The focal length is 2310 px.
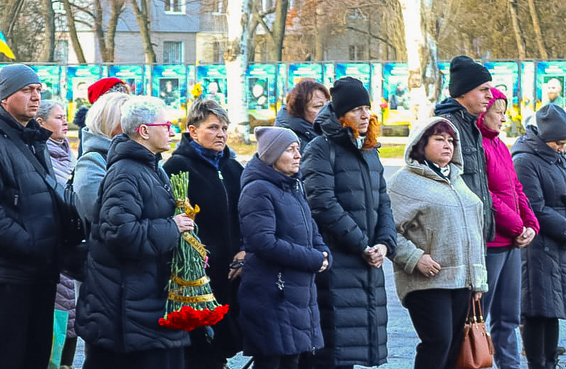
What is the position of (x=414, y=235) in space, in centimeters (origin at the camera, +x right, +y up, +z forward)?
(74, -29, 1303)

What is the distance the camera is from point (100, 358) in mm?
11353

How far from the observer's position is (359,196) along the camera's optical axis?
12.6 metres

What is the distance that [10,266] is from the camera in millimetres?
10876

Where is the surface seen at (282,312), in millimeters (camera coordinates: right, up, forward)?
(-4, -647, 11631)

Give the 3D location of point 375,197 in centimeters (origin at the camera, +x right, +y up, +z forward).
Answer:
(51, -7, 1269)

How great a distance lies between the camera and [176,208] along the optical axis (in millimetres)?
11025

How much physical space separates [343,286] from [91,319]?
2.11m

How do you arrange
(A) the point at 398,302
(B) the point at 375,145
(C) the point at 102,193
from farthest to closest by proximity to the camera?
(A) the point at 398,302 > (B) the point at 375,145 > (C) the point at 102,193

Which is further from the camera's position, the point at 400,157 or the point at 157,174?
the point at 400,157

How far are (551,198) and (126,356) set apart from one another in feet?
15.2

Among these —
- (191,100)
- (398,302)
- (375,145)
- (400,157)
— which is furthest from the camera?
(191,100)

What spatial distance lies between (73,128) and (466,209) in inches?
2586

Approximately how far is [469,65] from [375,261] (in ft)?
6.72

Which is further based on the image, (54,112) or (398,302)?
(398,302)

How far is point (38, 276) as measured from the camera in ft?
36.0

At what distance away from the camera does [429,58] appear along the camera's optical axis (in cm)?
5103

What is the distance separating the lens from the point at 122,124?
36.1 feet

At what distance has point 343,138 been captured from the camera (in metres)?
12.7

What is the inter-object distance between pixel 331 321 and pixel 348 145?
1052 mm

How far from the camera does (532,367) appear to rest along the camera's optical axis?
1455cm

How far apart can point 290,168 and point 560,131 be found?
3238 mm

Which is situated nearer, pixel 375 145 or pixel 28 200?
pixel 28 200
